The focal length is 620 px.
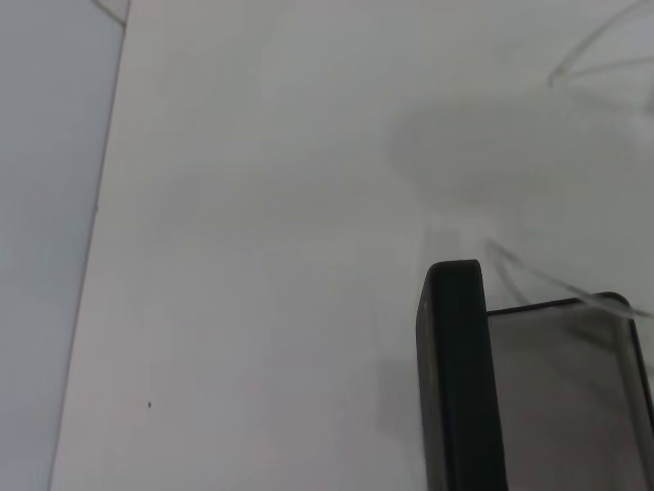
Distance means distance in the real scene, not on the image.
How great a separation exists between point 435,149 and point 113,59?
248mm

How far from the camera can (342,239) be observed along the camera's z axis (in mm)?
317

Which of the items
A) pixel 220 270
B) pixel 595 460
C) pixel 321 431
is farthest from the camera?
pixel 220 270

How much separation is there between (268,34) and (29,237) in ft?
0.612

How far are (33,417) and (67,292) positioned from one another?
7.4 centimetres

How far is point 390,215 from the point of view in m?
0.308

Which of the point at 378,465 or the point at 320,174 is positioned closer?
the point at 378,465

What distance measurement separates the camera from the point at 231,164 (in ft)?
1.213

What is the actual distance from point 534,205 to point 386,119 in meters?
0.093

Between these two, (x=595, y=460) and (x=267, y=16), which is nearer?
(x=595, y=460)

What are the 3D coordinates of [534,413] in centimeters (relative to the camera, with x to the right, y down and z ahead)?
(8.6, 6.6, 25.0)

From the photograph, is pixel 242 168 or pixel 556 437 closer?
pixel 556 437

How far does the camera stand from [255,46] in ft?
1.278

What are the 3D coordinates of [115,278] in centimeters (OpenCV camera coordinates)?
(-12.6, 1.9, 38.5)

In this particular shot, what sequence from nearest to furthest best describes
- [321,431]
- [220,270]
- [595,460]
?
1. [595,460]
2. [321,431]
3. [220,270]

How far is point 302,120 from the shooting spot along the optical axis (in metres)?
0.354

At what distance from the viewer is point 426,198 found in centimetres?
30.1

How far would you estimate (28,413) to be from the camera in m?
0.350

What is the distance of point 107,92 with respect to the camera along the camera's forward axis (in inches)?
16.63

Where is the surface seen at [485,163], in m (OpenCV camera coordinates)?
(0.077, -0.040, 0.292)

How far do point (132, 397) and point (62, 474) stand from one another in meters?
0.062

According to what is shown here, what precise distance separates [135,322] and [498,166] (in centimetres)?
22.2

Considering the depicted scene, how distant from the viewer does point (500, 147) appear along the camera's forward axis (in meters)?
0.291
